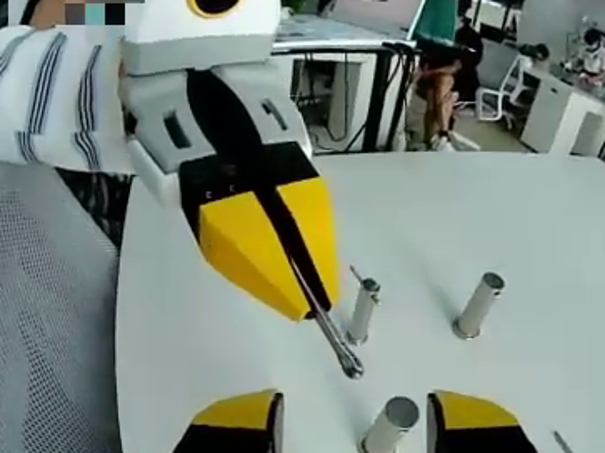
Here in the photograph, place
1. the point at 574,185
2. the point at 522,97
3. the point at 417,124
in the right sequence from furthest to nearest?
the point at 522,97
the point at 417,124
the point at 574,185

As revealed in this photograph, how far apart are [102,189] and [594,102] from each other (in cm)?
383.6

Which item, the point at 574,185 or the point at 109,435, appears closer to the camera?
the point at 109,435

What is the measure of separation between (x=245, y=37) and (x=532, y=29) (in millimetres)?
6170

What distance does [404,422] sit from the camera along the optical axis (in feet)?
0.504

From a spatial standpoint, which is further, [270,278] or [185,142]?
[185,142]

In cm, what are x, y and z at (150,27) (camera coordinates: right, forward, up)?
(-6.6, 12.3, 8.4)

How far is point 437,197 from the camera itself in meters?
0.458

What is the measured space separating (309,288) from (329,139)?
234.4 cm

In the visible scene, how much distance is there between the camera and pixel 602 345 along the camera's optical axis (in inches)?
10.11

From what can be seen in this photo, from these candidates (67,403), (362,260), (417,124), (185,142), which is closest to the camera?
(185,142)

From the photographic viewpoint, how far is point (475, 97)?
78.81 inches

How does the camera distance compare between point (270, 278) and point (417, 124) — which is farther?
point (417, 124)

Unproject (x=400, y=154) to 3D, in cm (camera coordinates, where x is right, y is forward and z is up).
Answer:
(16.1, 55.9, 12.1)

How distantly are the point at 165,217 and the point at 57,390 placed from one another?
23.3 centimetres

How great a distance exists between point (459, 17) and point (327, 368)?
5.975 feet

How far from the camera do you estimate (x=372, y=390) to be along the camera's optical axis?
0.767ft

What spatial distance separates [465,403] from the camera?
87mm

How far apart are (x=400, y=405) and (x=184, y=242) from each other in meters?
0.267

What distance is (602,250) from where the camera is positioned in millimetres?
394

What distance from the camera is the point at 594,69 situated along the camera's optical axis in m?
2.831

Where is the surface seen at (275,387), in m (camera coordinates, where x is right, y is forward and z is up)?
(-0.021, 0.234, -0.114)

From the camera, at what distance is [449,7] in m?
1.371
